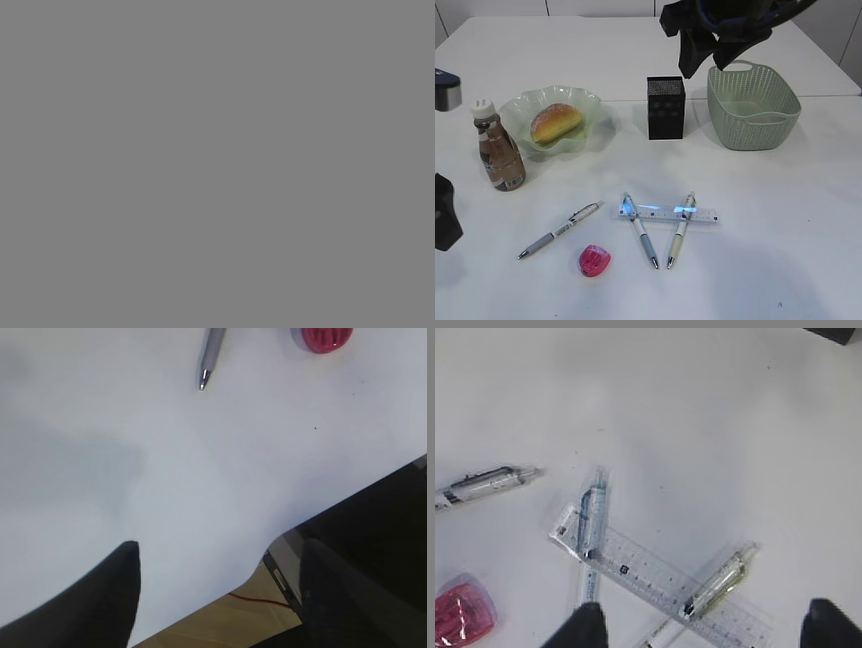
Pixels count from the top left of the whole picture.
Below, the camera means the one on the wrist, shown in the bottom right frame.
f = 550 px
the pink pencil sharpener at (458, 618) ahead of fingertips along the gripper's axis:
202 millimeters
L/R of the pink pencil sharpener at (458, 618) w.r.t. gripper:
left
